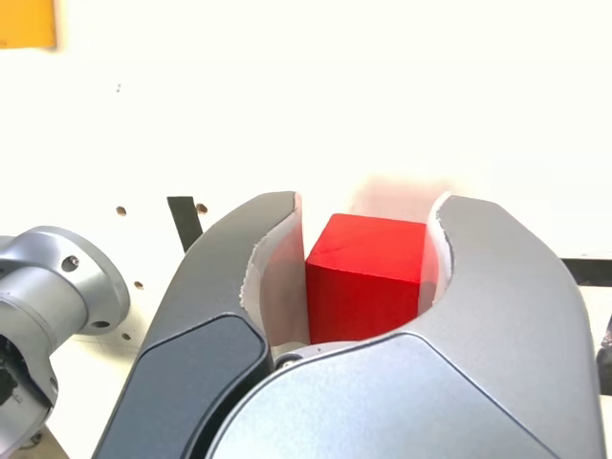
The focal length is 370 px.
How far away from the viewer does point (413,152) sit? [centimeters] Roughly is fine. 20 cm.
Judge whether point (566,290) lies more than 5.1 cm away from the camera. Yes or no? Yes.
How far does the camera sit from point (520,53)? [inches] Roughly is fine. 6 in.
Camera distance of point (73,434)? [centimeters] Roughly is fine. 46 cm.
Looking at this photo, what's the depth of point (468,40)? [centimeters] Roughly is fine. 17 cm.
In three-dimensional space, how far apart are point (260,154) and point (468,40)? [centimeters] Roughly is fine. 12 cm.
